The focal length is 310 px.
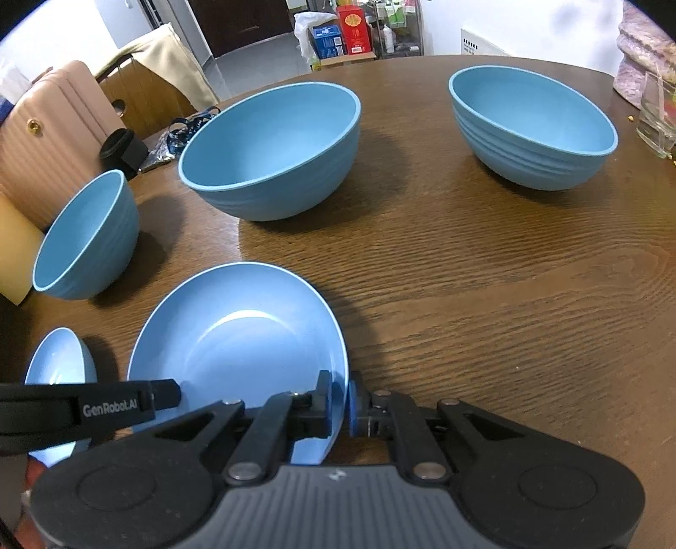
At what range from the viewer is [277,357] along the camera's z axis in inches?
6.90

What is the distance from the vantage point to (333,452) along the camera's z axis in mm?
166

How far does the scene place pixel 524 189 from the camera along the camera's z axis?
0.227m

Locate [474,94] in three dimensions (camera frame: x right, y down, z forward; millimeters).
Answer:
(127, -197, 227)

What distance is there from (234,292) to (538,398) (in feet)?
0.651

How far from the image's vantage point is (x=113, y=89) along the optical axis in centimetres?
42.1

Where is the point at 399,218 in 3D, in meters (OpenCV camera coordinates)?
(0.046, -0.066, 0.234)

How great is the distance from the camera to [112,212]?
213 mm

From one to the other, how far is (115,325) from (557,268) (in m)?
0.384

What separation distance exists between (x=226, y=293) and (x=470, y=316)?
6.10 inches

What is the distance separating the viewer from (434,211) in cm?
23.1

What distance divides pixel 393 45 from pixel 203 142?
73.07 inches

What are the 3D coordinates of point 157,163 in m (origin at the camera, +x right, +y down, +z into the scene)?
(-0.260, -0.200, 0.359)

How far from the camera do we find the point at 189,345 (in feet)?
0.609

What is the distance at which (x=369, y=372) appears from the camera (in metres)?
0.186

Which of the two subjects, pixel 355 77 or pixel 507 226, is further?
pixel 355 77

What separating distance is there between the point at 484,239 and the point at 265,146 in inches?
8.60

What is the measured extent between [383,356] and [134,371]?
0.155 meters

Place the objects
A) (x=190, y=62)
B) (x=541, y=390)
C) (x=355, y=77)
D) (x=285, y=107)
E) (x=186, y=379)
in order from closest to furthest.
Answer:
(x=541, y=390) → (x=186, y=379) → (x=285, y=107) → (x=355, y=77) → (x=190, y=62)

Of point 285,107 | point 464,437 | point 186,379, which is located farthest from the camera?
point 285,107

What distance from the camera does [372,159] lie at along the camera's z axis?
272 mm

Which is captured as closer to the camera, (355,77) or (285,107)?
(285,107)

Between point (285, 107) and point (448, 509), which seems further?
point (285, 107)
